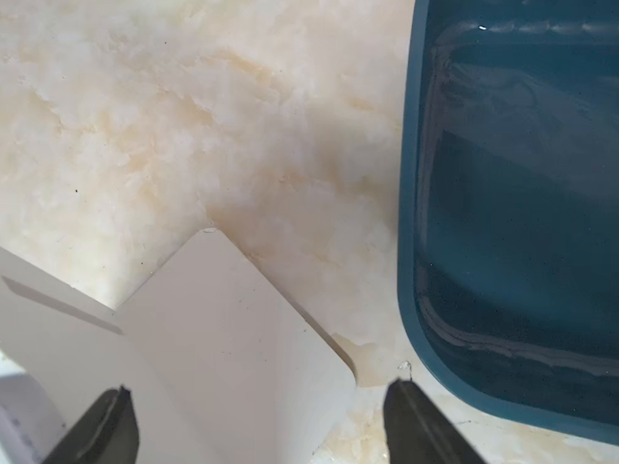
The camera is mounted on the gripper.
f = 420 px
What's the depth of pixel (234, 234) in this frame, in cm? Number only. 30.8
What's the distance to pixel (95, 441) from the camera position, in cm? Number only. 7.7
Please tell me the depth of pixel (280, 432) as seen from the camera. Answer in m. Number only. 0.293
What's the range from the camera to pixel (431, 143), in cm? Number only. 29.9
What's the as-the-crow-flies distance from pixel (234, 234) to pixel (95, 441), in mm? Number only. 234
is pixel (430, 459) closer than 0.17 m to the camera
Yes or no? Yes.
